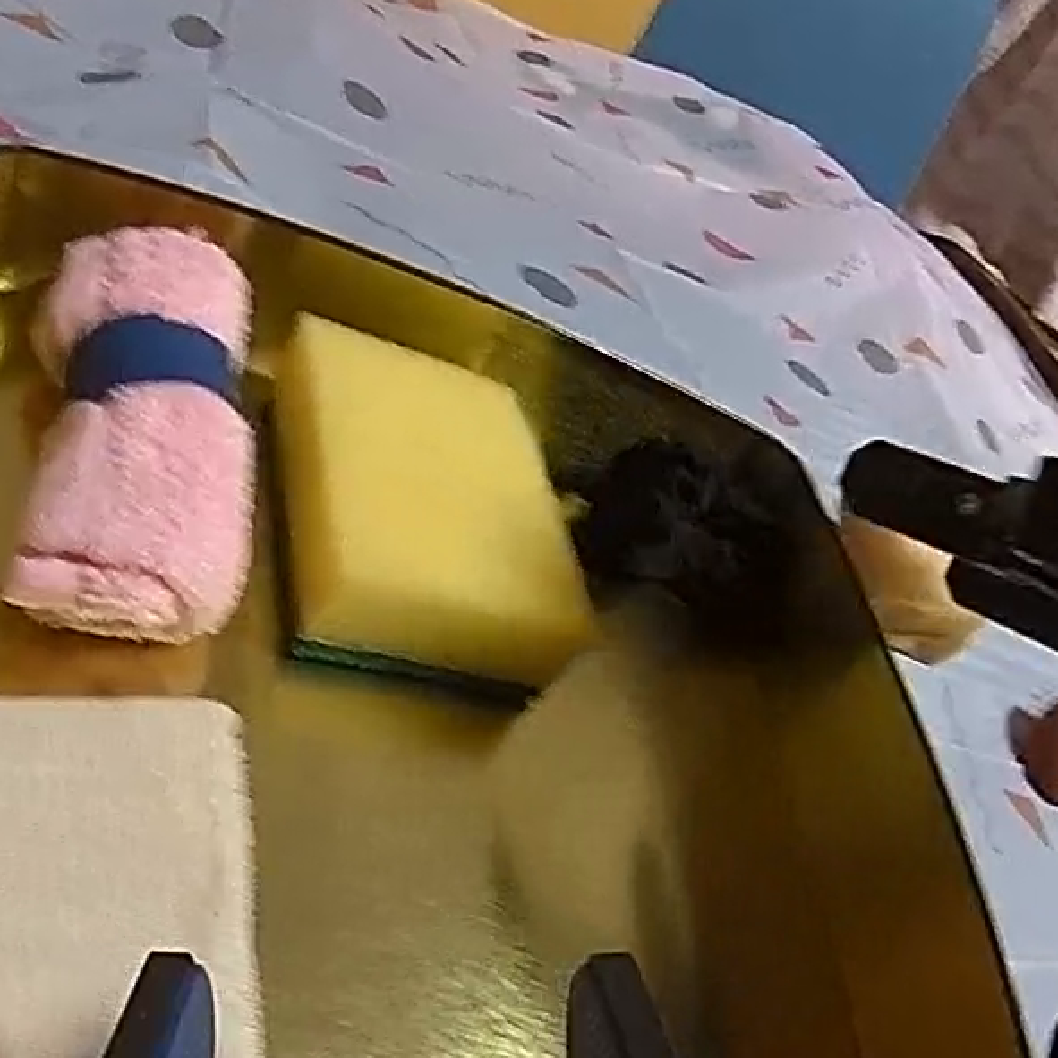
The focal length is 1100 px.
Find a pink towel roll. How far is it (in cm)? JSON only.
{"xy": [138, 518], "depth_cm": 21.7}
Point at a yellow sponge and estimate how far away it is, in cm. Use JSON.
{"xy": [426, 534], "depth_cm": 25.5}
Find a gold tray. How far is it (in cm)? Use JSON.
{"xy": [804, 922], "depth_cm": 28.5}
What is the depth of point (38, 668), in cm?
22.6
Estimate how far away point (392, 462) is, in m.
0.26
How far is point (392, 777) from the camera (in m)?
0.25
